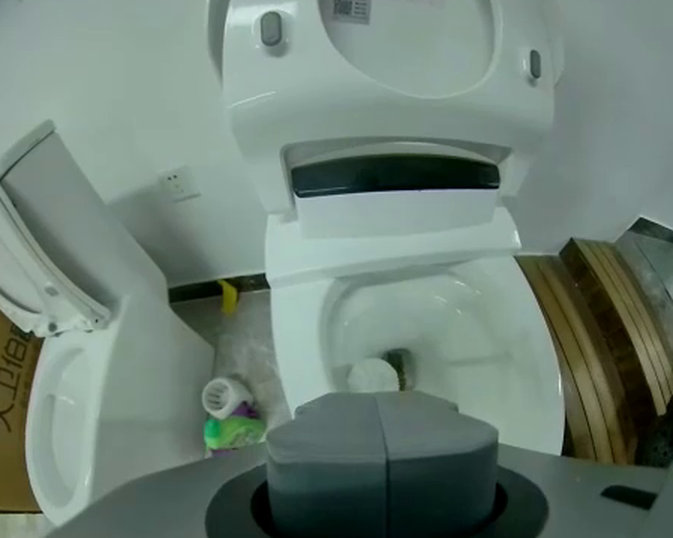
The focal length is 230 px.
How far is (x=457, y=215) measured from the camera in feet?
1.011

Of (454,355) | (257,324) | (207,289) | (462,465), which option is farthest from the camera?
(207,289)

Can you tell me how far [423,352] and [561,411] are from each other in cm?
30.0

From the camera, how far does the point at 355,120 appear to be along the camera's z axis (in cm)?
23.4

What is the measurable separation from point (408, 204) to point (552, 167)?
55.6cm

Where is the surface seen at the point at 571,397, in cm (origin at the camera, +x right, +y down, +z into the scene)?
(67.7, 34.5, 37.1)

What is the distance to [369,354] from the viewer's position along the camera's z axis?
435 mm

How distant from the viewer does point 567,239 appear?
25.05 inches

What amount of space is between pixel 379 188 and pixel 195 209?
0.508m

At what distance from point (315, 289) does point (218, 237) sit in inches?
18.54

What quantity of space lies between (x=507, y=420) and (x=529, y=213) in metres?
0.666

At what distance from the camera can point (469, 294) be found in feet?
1.208

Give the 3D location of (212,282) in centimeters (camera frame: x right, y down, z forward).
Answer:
(-44.6, 3.6, 78.8)

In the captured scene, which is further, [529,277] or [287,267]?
[529,277]

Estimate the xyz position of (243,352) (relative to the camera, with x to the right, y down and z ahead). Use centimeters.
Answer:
(-30.7, 25.9, 68.6)

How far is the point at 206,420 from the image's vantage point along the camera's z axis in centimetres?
54.9

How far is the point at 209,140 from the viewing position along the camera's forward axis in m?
0.444

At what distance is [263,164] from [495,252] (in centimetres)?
35.9

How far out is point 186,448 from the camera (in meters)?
0.431

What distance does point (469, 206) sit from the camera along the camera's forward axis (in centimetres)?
30.3

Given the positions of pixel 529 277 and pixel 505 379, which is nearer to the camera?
pixel 505 379

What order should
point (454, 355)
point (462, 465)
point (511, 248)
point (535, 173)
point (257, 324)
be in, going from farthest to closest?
point (257, 324)
point (535, 173)
point (454, 355)
point (511, 248)
point (462, 465)

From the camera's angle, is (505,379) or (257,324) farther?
(257,324)
